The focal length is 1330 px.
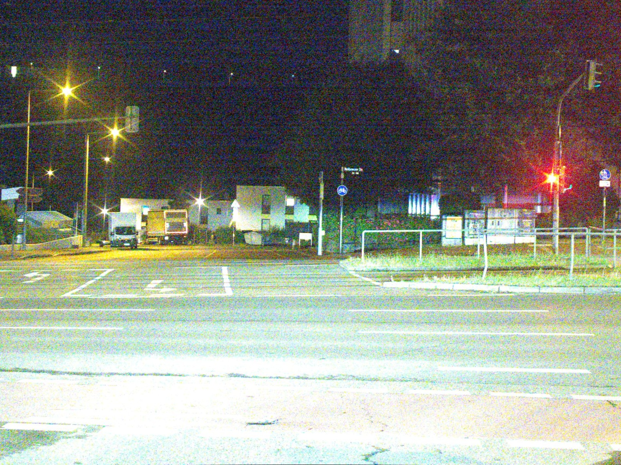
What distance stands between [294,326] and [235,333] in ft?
3.91

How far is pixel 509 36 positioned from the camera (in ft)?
208

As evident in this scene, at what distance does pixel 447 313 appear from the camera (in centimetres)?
2007

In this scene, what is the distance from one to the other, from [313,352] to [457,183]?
49.1m

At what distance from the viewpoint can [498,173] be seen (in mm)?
51164

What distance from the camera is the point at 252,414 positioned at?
1031 cm

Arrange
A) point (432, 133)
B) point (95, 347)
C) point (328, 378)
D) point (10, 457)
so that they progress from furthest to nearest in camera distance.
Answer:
point (432, 133), point (95, 347), point (328, 378), point (10, 457)

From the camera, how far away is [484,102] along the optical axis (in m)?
51.2

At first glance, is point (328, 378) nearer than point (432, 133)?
Yes

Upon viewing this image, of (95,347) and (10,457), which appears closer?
(10,457)

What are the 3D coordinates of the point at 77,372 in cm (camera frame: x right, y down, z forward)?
(-225, 134, 1282)

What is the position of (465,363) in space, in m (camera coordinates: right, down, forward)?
(1.65, 1.38, 14.14)

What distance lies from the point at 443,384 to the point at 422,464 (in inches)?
159

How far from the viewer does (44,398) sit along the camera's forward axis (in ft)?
35.8

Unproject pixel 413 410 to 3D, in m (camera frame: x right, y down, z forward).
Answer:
(0.83, 1.42, 10.70)

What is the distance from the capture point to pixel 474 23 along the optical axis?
185 ft

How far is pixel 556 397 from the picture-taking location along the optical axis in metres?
11.7

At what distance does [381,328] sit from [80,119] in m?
36.5

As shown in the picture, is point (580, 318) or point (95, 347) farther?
point (580, 318)

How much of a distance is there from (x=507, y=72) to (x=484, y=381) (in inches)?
1568

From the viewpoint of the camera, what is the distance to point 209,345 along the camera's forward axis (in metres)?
15.3

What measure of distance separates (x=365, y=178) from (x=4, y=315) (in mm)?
40147

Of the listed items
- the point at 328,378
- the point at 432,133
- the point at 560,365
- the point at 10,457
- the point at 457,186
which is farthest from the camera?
the point at 457,186
